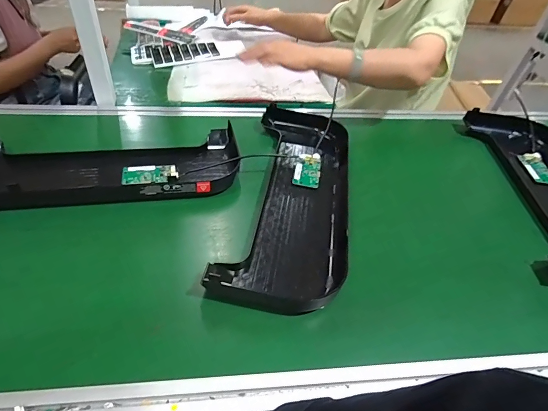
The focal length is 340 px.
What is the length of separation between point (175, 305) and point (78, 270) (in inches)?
6.78

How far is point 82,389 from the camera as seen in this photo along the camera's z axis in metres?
0.35

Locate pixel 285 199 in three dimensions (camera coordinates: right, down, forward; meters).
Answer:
(0.018, -0.009, 0.619)

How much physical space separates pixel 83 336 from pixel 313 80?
0.84 metres

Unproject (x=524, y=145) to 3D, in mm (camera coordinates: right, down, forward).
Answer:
(593, -140, 875)

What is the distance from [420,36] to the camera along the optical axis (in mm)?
795

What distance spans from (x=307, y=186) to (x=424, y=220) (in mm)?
262

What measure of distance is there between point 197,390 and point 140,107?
0.67 m

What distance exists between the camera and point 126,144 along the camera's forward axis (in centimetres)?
73.0

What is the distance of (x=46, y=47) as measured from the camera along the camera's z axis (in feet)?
3.36

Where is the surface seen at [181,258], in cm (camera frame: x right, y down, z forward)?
(-17.3, 9.9, 60.1)

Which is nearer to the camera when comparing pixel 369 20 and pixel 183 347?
pixel 183 347

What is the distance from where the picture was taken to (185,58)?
101.5cm

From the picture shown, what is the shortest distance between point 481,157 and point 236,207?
56.1cm

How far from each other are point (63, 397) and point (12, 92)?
108.9 cm

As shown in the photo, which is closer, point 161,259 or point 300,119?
point 161,259

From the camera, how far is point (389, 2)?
0.99 metres

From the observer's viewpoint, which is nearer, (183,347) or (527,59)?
(183,347)

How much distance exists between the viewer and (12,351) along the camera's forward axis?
0.38 metres

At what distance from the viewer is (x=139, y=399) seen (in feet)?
1.14

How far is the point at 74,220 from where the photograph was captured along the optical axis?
50.7cm

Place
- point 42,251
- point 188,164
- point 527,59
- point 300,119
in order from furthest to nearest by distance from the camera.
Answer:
point 527,59 → point 300,119 → point 188,164 → point 42,251

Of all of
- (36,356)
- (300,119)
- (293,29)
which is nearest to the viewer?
(36,356)
